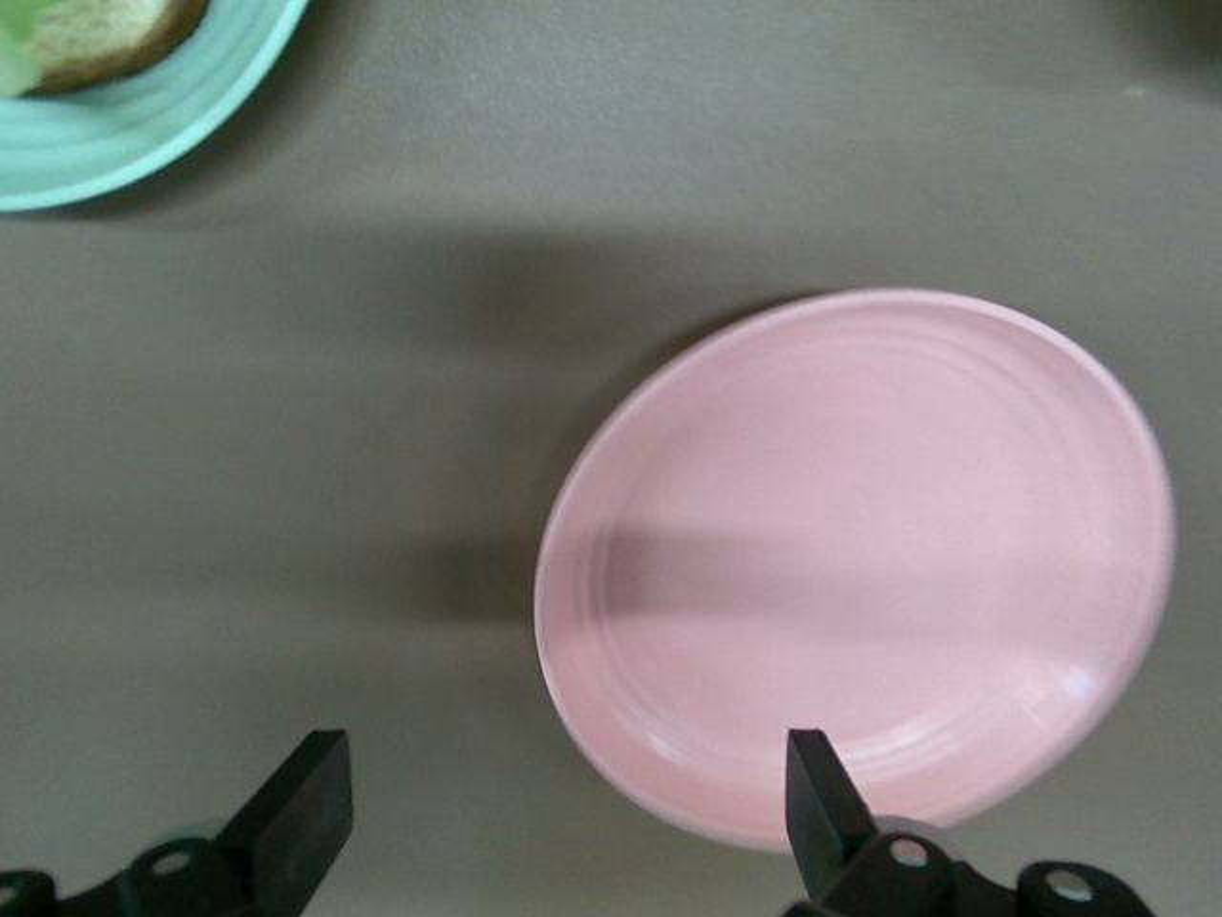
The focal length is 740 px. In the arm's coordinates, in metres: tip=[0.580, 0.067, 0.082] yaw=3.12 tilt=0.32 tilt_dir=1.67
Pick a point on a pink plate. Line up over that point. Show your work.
Pink plate: at (875, 520)
Going straight down, the gripper lands at: (573, 580)
Error right in the image ≈ 0.100 m
Error up in the image ≈ 0.008 m
Image right, in the arm's axes = (cos(yaw), sin(yaw)) = (cos(3.12), sin(3.12)) = (-1.000, 0.022)
Image up, in the arm's axes = (-sin(yaw), cos(yaw)) = (-0.022, -1.000)
Move = error right × image right + error up × image up = 0.100 × (-1.000, 0.022) + 0.008 × (-0.022, -1.000) = (-0.100, -0.006) m
Target = tip + move = (0.580, 0.067) + (-0.100, -0.006) = (0.480, 0.061) m
Distance to move = √((-0.100)² + (-0.006)²) = 0.100 m
Already lined up (within 0.02 m)? 0.100 ≥ 0.02, so no
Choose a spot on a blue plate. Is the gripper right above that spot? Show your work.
Blue plate: at (83, 144)
Going straight down, the gripper lands at: (573, 580)
Error right in the image ≈ -0.116 m
Error up in the image ≈ 0.126 m
Image right, in the arm's axes = (cos(yaw), sin(yaw)) = (cos(3.12), sin(3.12)) = (-1.000, 0.022)
Image up, in the arm's axes = (-sin(yaw), cos(yaw)) = (-0.022, -1.000)
Move = error right × image right + error up × image up = -0.116 × (-1.000, 0.022) + 0.126 × (-0.022, -1.000) = (0.113, -0.129) m
Target = tip + move = (0.580, 0.067) + (0.113, -0.129) = (0.693, -0.062) m
Distance to move = √(0.113² + (-0.129)²) = 0.171 m
Lined up (within 0.02 m)? 0.171 ≥ 0.02, so no
